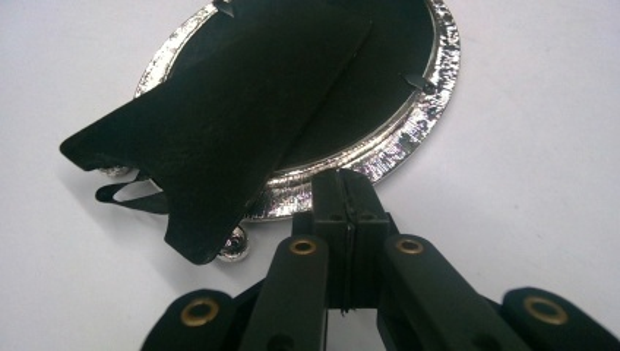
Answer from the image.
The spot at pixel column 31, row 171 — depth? 12cm
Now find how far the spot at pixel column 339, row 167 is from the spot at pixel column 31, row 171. 12cm
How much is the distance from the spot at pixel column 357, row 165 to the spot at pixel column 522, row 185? 7cm
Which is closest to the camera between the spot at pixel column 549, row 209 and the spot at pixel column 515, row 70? the spot at pixel column 549, row 209
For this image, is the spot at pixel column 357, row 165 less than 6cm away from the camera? no
